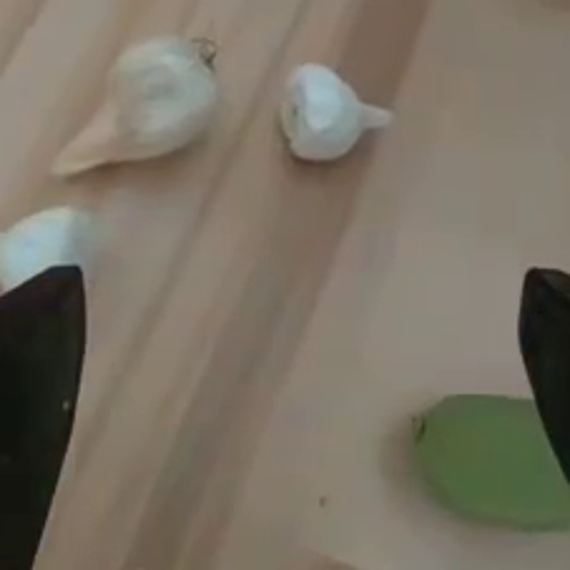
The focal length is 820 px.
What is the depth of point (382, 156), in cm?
31.3
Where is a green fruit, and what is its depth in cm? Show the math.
Position in the image: (498, 460)
Endpoints: (495, 395), (495, 526)
Apparent size = 526 - 395 = 131 px
True size: about 3.7 cm
Depth = focal length * true size / apparent size = 820 * 3.7 / 131 = 23.2 cm
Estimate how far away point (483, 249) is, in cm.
30.3
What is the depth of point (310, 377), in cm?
27.8
